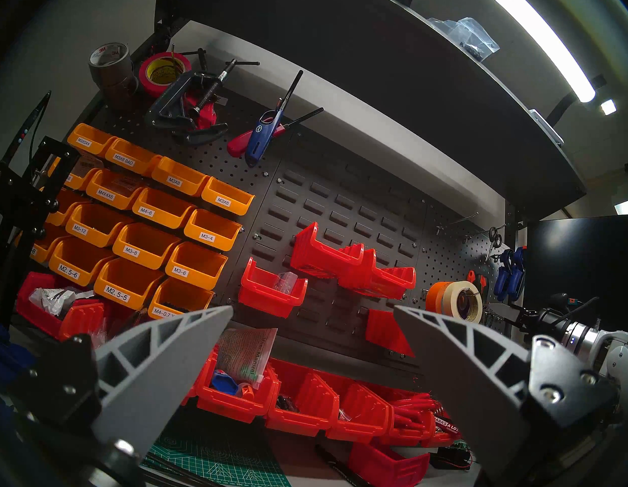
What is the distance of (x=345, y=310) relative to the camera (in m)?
0.589

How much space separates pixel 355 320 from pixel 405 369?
0.200 meters

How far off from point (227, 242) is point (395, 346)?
0.387 meters

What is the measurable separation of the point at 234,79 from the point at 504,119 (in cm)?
81.8

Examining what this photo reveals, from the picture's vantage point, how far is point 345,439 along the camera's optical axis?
0.363 metres

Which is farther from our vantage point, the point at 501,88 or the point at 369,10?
the point at 501,88

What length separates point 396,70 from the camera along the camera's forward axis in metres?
0.591

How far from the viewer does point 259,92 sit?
0.746 metres

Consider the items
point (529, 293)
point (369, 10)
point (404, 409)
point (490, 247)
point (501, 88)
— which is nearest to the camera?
point (404, 409)

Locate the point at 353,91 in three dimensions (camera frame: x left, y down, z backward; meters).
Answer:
(-0.120, -0.458, -0.704)

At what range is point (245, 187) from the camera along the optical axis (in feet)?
1.852

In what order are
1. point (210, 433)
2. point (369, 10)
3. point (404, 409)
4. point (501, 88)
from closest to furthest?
point (210, 433) → point (404, 409) → point (369, 10) → point (501, 88)

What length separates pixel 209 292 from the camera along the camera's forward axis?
1.470 feet

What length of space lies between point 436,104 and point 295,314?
68.4cm

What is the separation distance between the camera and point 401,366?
0.614m

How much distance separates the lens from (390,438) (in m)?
0.377

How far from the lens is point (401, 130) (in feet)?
3.039

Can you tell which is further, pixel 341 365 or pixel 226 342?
pixel 341 365

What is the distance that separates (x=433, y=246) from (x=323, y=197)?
1.225 feet

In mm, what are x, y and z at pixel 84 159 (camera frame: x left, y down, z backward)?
(476, -175, -419)

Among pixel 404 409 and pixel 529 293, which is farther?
pixel 529 293

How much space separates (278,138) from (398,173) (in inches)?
18.77

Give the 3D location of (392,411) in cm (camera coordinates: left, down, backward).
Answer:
(-13.7, 29.3, -39.3)
